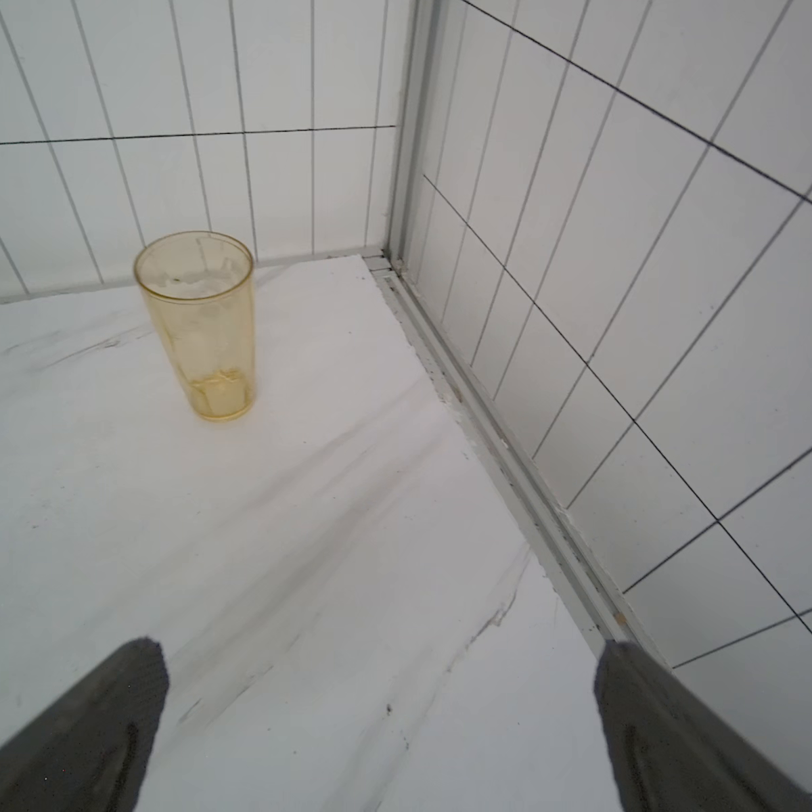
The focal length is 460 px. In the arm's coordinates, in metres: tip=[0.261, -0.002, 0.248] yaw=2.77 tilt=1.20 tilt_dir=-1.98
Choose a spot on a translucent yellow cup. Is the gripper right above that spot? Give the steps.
Translucent yellow cup: pixel (193, 268)
Where the gripper would land: (346, 783)
Offset right in the picture ~ -0.148 m
Offset up in the picture ~ 0.291 m
Picture right, in the arm's axes = (cos(yaw), sin(yaw)) = (cos(2.77), sin(2.77)) = (-0.932, 0.363)
Picture up, in the arm's axes = (-sin(yaw), cos(yaw)) = (-0.363, -0.932)
Move = offset right * picture right + offset up * picture up = -0.148 * (-0.932, 0.363) + 0.291 * (-0.363, -0.932) = (0.032, -0.325) m
Goal = tip + move = (0.261, -0.002) + (0.032, -0.325) = (0.293, -0.327) m
Length of the move = sqrt(0.032**2 + (-0.325)**2) = 0.327 m
Lined up (within 0.02 m)? 0.327 >= 0.02, so no
